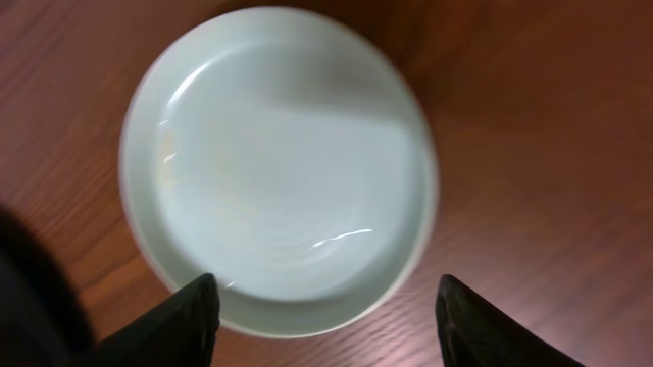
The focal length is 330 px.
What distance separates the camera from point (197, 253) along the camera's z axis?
0.226 meters

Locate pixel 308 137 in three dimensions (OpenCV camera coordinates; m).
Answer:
(-0.009, -0.027, 0.197)

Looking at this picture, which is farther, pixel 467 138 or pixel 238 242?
pixel 238 242

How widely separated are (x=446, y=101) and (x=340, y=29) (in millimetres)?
69

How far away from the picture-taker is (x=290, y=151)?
0.202m

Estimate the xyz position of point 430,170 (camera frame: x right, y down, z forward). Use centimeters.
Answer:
(5.2, -0.6, 16.3)

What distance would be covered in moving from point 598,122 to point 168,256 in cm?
25.5

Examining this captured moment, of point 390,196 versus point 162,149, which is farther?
point 162,149

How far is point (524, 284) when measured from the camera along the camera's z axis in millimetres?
178

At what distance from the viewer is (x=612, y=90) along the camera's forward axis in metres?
0.159

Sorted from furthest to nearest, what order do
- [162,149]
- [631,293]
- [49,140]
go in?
[49,140]
[162,149]
[631,293]

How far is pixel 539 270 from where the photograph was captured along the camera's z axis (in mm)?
175

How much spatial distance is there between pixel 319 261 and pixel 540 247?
0.122m

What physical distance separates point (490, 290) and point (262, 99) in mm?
171

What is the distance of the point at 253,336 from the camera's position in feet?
0.760

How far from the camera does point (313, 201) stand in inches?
7.97

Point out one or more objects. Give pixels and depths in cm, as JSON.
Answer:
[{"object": "pale plate", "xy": [275, 167], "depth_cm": 20.6}]

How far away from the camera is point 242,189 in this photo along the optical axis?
8.45 inches
